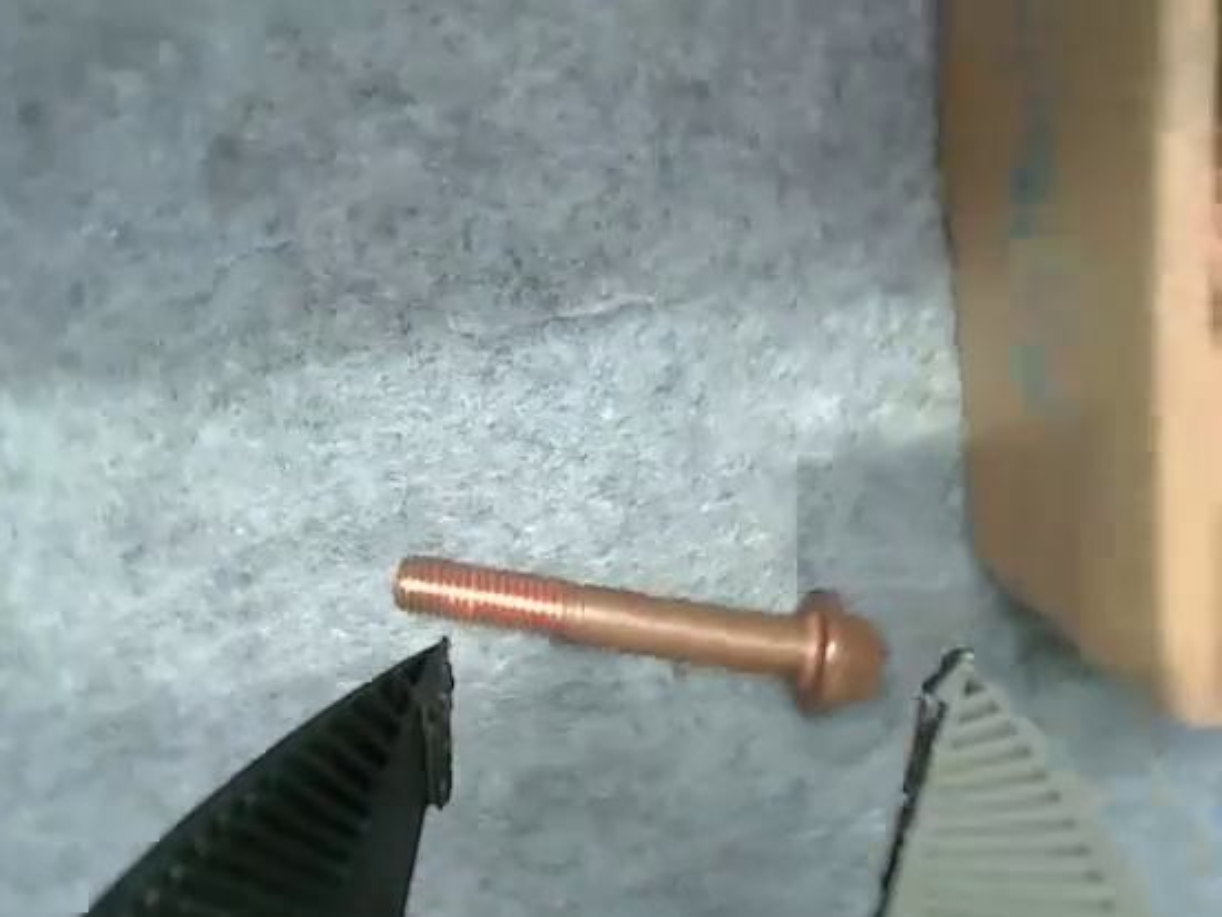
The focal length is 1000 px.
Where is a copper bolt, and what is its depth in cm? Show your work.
Pixel: (645, 627)
Endpoints: (429, 617), (886, 658)
Size in pixels = sqrt((886 - 429)^2 + (658 - 617)^2) = 459 px
True size ≈ 7.3 cm
Distance = focal length * true size / size in pixels = 1000 * 7.3 / 459 = 15.9 cm
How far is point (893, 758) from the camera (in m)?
0.171
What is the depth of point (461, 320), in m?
0.147
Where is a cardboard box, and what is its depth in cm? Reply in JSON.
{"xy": [1079, 324], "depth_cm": 10.9}
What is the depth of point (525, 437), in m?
0.153
